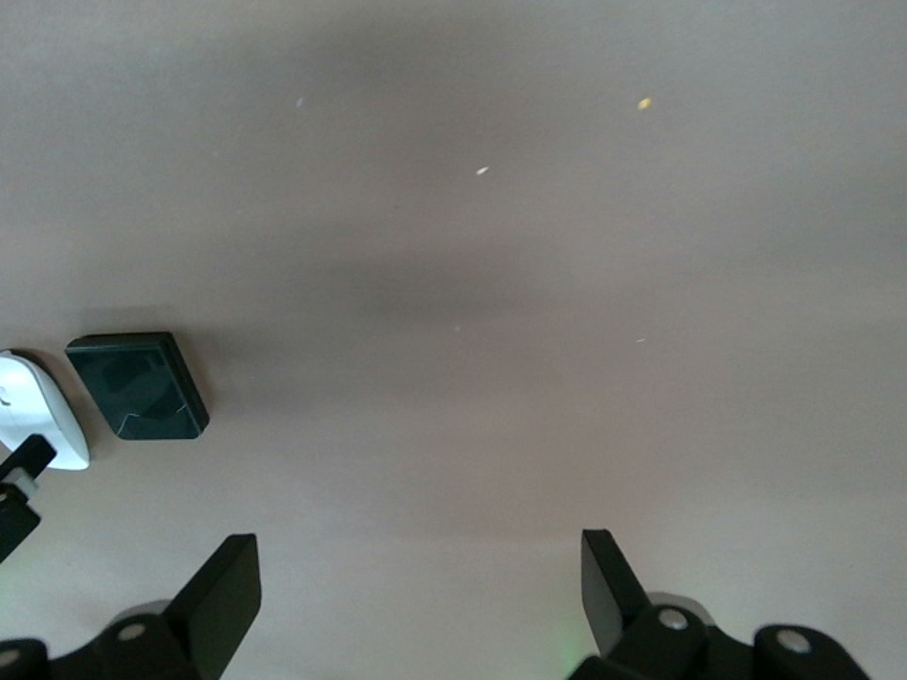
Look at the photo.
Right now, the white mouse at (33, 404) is 378mm from the gripper tips.
